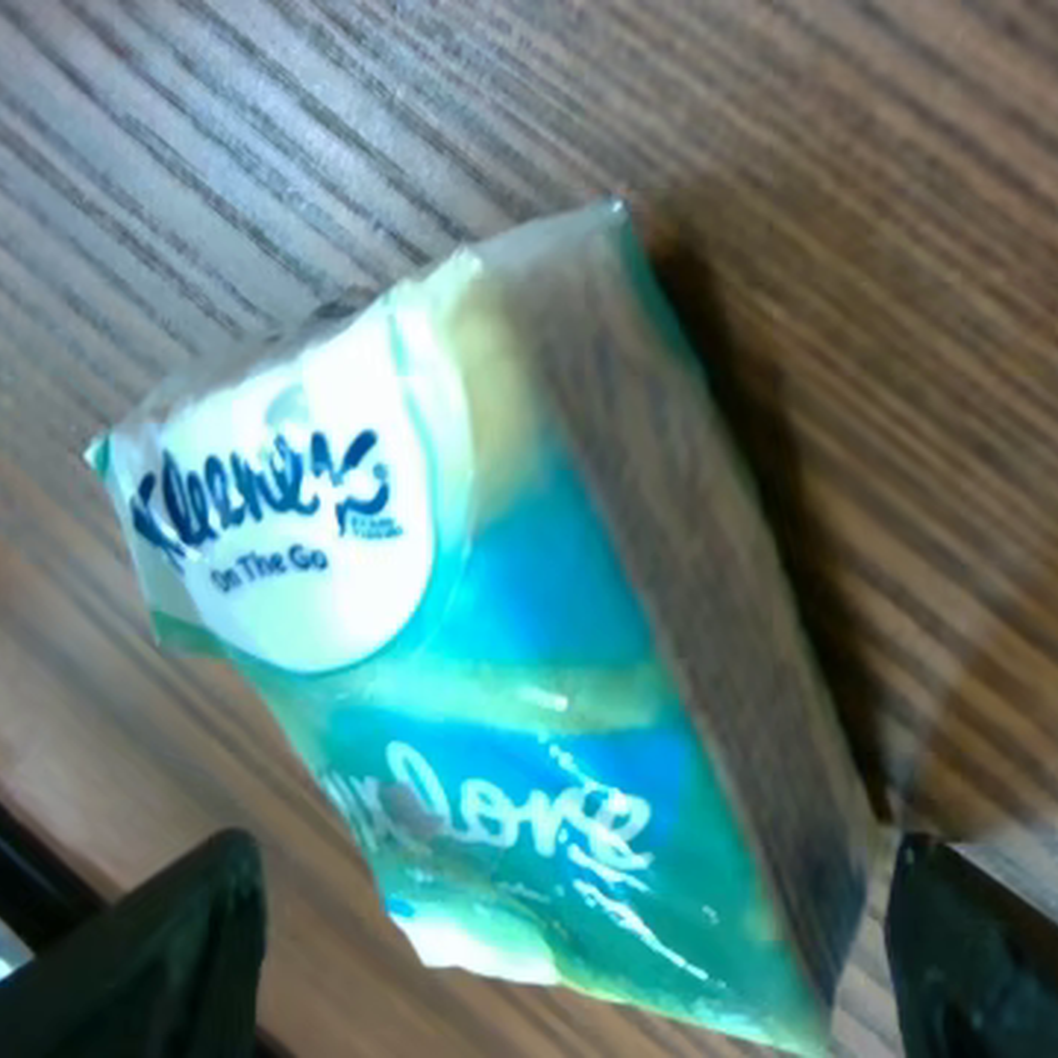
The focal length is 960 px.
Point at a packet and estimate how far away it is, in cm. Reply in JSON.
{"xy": [430, 495], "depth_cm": 6.2}
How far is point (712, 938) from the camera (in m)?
0.076
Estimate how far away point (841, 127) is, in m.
0.070
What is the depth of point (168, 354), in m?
0.120
